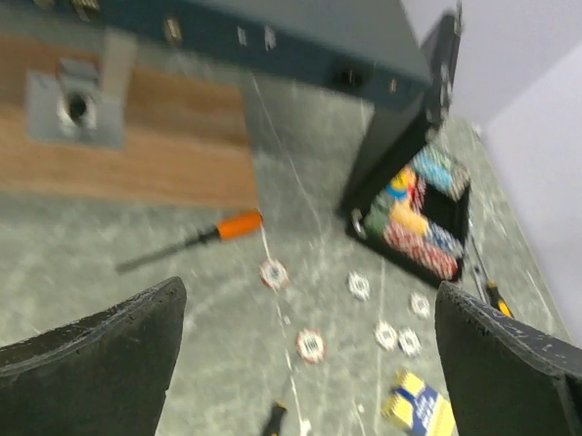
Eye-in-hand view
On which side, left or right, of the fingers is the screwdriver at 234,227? left
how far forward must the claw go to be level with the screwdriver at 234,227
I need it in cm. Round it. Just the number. 26
